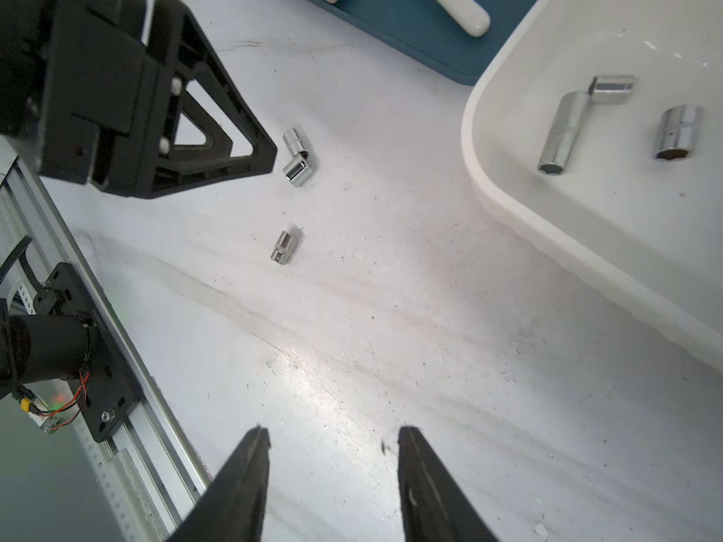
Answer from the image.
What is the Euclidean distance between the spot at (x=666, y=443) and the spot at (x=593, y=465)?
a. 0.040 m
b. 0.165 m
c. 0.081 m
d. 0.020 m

a

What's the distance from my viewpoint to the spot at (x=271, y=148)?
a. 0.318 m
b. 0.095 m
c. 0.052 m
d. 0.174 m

d

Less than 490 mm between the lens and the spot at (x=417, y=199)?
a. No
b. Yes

b

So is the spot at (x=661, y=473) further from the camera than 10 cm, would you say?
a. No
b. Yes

b

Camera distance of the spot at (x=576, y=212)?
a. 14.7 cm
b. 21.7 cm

b

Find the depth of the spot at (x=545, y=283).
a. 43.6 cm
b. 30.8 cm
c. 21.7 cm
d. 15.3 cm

c

